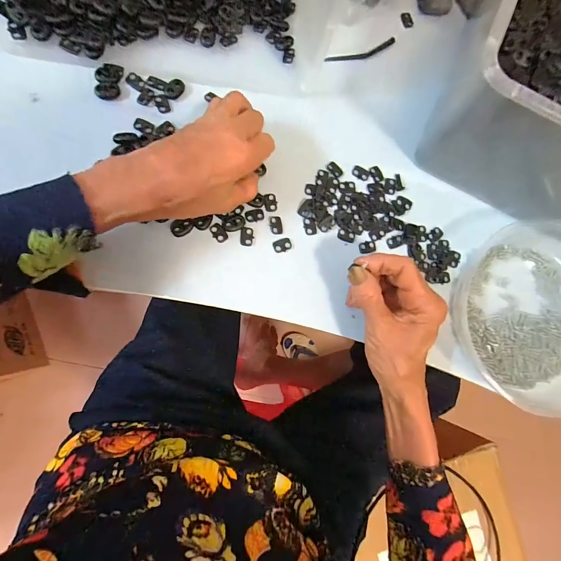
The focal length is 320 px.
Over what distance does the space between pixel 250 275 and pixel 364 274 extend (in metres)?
0.110

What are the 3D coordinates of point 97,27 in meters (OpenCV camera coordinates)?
(-0.166, -0.229, 0.288)

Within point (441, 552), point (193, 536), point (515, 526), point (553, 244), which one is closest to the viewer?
point (193, 536)

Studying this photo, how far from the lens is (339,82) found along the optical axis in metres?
0.349

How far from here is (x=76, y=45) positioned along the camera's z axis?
288mm

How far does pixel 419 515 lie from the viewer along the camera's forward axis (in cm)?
27.7

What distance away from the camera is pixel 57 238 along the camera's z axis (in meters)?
0.212

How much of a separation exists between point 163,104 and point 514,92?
0.953ft

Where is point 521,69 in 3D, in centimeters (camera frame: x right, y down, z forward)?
(21.6, -18.9, 28.5)

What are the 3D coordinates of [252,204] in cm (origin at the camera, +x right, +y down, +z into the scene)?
(-2.8, -7.5, 31.4)

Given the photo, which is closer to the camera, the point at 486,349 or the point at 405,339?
the point at 405,339

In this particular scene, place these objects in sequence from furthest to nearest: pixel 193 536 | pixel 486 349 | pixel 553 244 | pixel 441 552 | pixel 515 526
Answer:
pixel 515 526, pixel 553 244, pixel 486 349, pixel 441 552, pixel 193 536

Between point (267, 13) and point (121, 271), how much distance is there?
0.300 m

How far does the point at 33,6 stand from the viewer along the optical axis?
275 millimetres

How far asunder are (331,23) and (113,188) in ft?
0.992

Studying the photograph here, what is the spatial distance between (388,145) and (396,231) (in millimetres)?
98

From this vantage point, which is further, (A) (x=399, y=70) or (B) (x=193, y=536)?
(A) (x=399, y=70)

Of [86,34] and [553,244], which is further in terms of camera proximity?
[553,244]

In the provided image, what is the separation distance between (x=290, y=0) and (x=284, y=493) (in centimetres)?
51.4

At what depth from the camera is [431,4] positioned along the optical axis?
1.216ft

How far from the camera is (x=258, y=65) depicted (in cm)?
33.2

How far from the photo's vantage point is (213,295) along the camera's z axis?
1.009ft

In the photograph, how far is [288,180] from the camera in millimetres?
327
